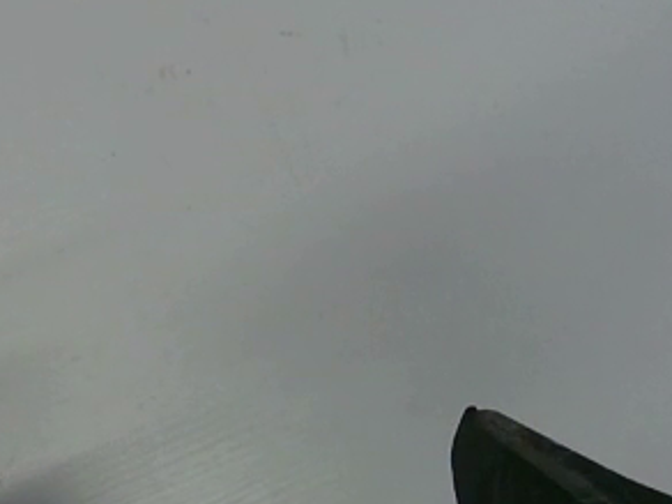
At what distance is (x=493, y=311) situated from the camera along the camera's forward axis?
0.422m

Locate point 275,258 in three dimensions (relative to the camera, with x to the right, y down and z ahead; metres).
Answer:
(-0.030, 0.003, 0.432)

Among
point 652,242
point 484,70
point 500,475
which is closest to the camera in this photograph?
point 500,475

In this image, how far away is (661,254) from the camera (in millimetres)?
431

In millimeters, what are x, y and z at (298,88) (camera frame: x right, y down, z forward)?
(-20, -82, 464)

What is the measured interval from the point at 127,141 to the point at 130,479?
6.71 inches

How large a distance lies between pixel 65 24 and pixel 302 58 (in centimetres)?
13.1

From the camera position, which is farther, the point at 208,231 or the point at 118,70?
the point at 118,70

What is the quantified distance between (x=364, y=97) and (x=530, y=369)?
15.3 centimetres

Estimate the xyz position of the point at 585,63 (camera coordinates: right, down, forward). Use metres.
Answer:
(0.117, -0.090, 0.466)

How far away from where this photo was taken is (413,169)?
447 mm

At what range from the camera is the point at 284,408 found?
407 millimetres

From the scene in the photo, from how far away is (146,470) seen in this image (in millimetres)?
397

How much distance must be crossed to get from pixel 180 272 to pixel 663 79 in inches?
9.65

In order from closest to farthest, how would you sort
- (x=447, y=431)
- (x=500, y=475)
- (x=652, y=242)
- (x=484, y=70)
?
(x=500, y=475)
(x=447, y=431)
(x=652, y=242)
(x=484, y=70)

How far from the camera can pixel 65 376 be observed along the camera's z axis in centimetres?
41.3

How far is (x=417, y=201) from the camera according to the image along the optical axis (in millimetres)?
441

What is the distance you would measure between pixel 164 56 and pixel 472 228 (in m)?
0.181

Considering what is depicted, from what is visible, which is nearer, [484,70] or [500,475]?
[500,475]

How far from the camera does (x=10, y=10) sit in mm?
487

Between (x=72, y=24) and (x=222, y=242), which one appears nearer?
(x=222, y=242)

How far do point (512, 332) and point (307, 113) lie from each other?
14.5 centimetres

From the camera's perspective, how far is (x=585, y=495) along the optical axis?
0.346 feet
